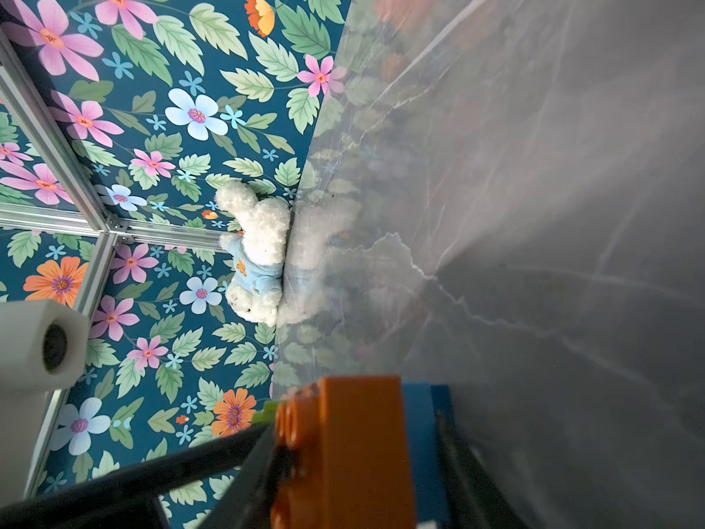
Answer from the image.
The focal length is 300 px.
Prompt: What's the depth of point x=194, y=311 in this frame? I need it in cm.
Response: 69.1 cm

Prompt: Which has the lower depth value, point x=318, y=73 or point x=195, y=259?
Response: point x=318, y=73

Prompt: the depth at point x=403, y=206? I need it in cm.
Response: 15.0 cm

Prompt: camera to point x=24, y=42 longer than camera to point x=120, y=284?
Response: nope

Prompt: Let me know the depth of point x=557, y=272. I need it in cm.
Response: 7.4 cm

